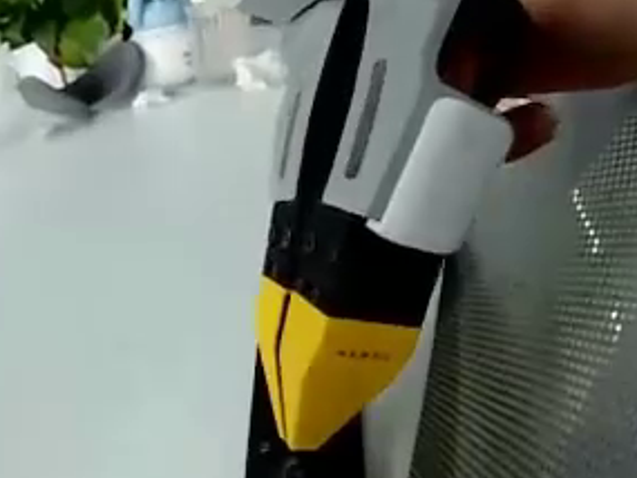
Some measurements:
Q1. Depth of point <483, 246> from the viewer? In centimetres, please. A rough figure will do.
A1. 23 cm

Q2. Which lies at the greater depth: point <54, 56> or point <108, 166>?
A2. point <54, 56>

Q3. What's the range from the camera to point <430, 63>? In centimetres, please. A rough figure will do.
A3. 9 cm

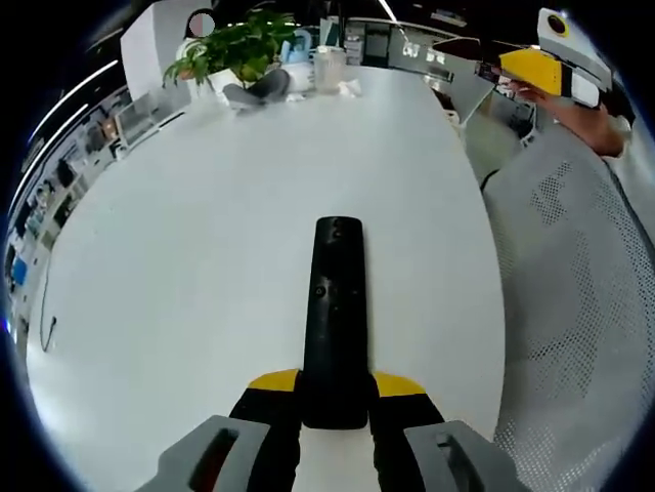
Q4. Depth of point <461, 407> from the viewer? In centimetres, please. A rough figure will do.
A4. 11 cm

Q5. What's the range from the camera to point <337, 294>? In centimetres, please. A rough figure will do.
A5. 12 cm

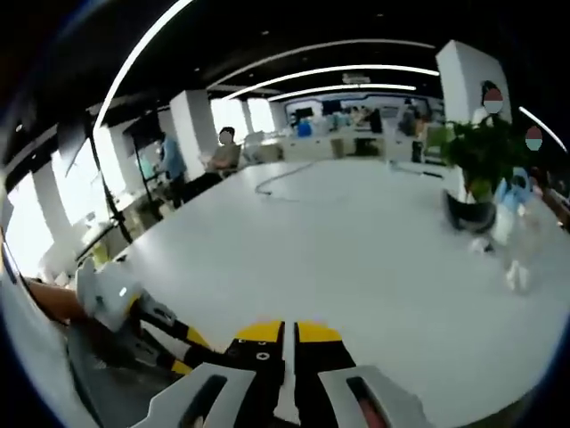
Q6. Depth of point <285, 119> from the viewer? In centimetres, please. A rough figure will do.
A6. 554 cm

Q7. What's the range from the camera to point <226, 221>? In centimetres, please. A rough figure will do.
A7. 59 cm

